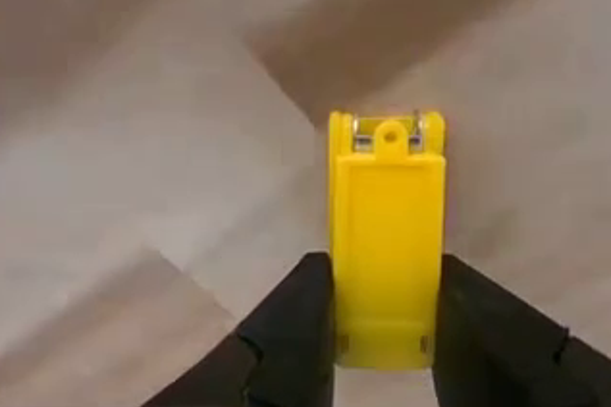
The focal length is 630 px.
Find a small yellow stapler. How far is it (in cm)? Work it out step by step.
Position in the image: (386, 220)
Edges: (386, 116), (386, 369)
Apparent size = 369 - 116 = 253 px
True size: about 3.9 cm
Distance = focal length * true size / apparent size = 630 * 3.9 / 253 = 9.7 cm
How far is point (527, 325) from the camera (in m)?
0.076
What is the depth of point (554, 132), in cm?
10.5
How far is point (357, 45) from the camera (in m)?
0.095
